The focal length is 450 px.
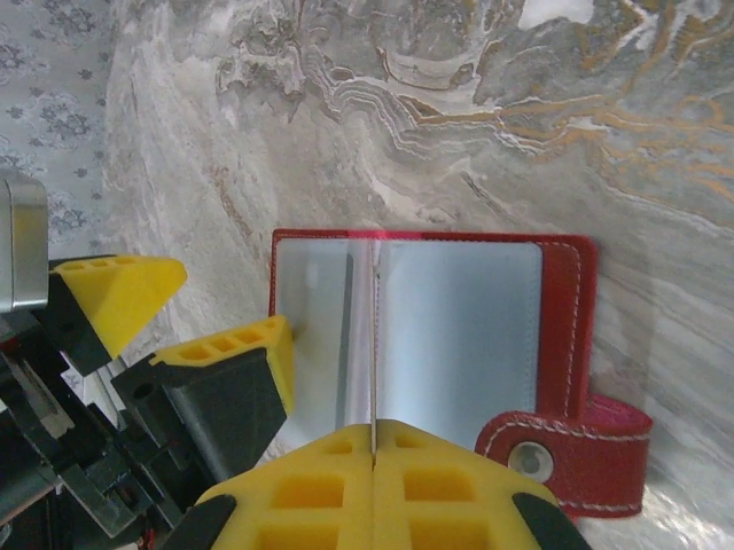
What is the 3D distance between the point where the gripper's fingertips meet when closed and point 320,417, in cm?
10.5

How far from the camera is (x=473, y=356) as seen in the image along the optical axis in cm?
13.1

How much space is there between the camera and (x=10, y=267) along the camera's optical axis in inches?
5.44

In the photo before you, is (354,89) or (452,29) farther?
(354,89)

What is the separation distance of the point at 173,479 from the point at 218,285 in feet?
0.488

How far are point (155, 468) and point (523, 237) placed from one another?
0.140m

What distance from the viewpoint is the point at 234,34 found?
0.264 meters

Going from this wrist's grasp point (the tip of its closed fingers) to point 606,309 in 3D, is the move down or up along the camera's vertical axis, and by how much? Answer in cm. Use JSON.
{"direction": "up", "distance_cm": 2.7}

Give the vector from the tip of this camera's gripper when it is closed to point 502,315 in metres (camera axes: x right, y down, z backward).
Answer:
(0.036, -0.024, -0.030)

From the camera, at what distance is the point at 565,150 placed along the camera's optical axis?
0.121 metres

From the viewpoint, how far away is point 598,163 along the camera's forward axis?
0.377ft

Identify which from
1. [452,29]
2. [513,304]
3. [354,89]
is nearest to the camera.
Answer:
[513,304]

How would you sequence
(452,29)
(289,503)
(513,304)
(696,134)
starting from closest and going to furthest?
(289,503), (696,134), (513,304), (452,29)

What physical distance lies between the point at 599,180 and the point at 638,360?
0.046m

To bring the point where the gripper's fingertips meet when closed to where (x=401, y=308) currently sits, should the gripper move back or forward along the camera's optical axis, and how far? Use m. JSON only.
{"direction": "forward", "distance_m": 0.057}

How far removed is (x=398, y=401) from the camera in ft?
0.504

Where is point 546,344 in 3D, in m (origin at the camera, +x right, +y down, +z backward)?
(0.046, 0.018, -0.116)

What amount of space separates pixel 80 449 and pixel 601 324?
169 mm

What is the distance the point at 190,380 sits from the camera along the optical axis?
0.145 m

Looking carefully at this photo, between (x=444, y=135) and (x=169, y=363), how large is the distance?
122 mm

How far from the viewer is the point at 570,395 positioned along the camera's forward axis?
0.110 m

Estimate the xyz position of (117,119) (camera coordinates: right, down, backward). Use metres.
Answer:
(-0.262, -0.163, -0.463)

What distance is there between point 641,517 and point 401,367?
0.076 meters

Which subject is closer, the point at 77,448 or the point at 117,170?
the point at 77,448

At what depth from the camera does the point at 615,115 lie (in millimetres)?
111

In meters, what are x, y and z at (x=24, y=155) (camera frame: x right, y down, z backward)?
(-0.397, -0.139, -0.512)

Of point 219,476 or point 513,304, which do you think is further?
point 219,476
